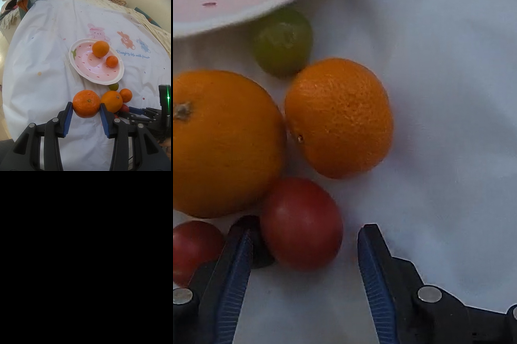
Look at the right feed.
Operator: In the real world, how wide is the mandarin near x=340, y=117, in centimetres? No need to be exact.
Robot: My estimate is 4 centimetres.
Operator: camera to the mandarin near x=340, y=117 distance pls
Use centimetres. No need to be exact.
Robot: 11 centimetres from the camera.
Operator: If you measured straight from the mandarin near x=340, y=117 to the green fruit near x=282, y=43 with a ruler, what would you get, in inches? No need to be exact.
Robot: They're about 2 inches apart.
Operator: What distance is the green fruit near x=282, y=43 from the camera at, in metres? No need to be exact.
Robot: Approximately 0.14 metres.
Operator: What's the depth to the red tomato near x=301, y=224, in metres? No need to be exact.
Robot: The red tomato near x=301, y=224 sits about 0.11 metres away.
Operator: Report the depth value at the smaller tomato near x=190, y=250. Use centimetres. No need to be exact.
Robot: About 12 centimetres.
